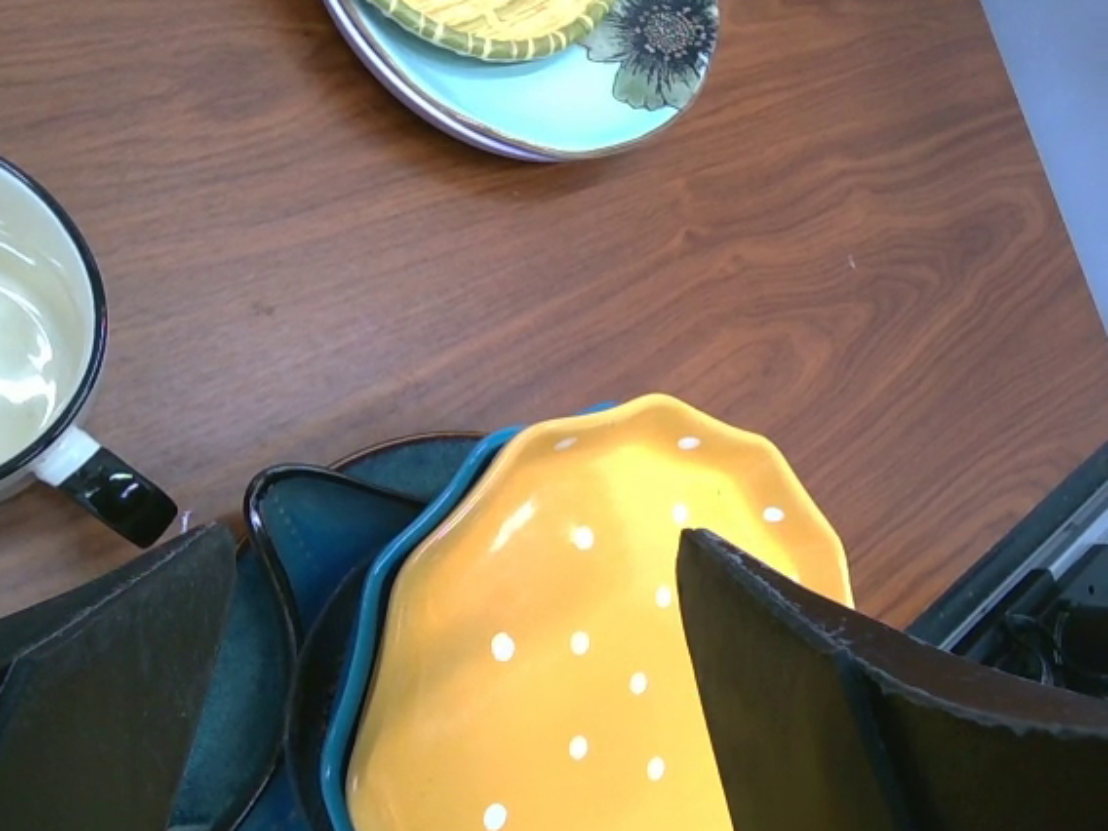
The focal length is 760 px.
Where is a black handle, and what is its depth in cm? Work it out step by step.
Position in the image: (104, 484)
Opposite edges: (103, 520), (138, 473)
Size in the image = √((138 − 103)² + (520 − 473)²) = 59 px
Physical size ≈ 1.4 cm
Depth = focal length × physical size ÷ size in the image = 760 × 1.4 ÷ 59 = 18.0 cm
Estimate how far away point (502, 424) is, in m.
0.33
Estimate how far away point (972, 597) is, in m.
0.47
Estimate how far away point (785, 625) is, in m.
0.10
